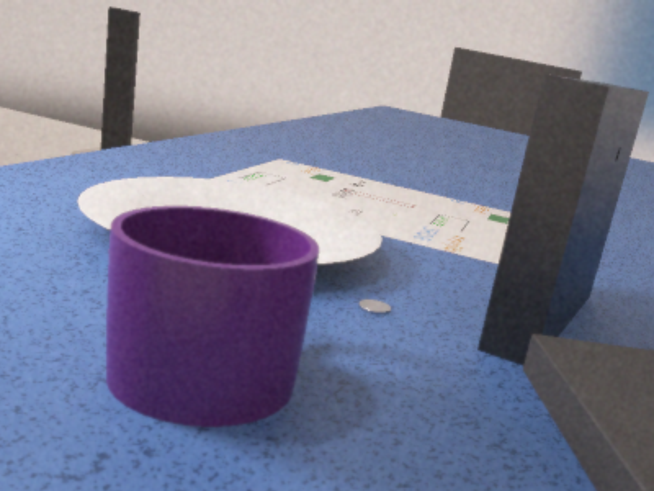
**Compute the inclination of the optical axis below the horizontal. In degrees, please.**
16 deg

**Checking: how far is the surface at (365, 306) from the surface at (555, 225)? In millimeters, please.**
117 millimetres

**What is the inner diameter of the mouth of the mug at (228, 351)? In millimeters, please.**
72 millimetres

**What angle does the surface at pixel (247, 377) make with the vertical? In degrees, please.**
2 deg

